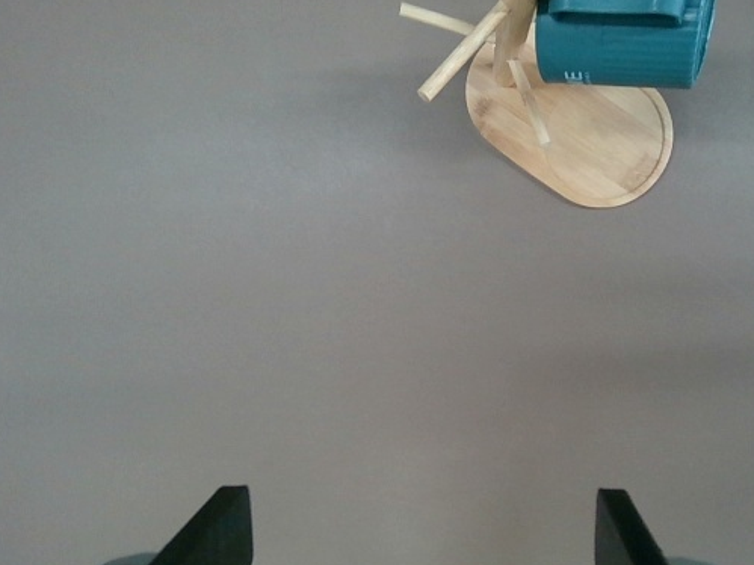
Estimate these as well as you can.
The planar move that aligns the end effector with the teal-green cup is 10.5 centimetres to the right and 20.9 centimetres up.
The fingertips would draw level with the teal-green cup after a forward move of 18.9 centimetres.
